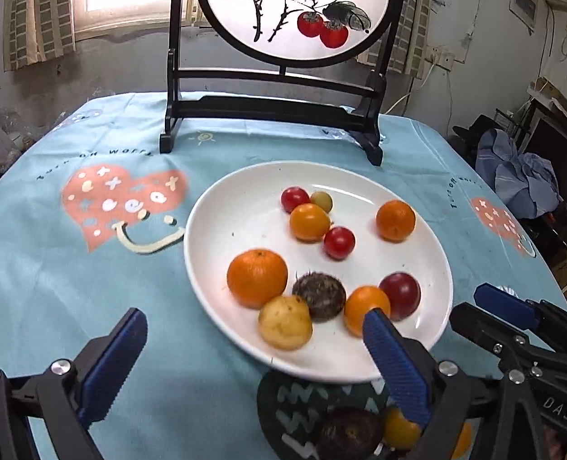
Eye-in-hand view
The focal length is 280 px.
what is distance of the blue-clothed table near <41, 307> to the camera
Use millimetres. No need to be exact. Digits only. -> 162
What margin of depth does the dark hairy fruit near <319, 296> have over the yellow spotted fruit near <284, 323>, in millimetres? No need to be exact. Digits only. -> 33
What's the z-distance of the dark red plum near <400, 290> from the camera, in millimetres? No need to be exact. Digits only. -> 208
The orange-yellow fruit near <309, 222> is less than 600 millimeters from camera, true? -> Yep
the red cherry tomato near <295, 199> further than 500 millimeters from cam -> Nope
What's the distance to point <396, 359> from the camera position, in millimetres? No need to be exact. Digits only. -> 84
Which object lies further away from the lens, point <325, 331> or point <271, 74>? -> point <271, 74>
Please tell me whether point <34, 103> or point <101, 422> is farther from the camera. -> point <34, 103>
